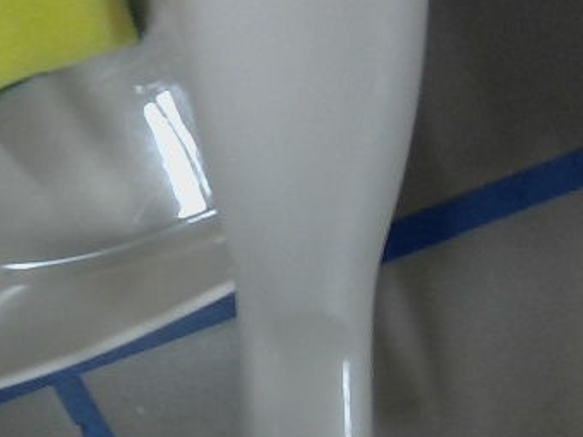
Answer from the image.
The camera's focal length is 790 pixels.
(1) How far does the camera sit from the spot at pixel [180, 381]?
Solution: 22.7 cm.
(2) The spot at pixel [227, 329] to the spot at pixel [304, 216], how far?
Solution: Best guess: 10.2 cm.
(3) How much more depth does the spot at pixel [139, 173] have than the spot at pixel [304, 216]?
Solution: 7.8 cm farther.
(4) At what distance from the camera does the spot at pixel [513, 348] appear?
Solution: Depth: 21.8 cm.
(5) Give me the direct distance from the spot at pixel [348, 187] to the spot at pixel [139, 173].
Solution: Estimated: 9.2 cm.
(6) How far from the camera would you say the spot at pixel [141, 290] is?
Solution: I'd say 20.7 cm.
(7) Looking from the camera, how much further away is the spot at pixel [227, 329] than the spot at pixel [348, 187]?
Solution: The gap is 9.6 cm.
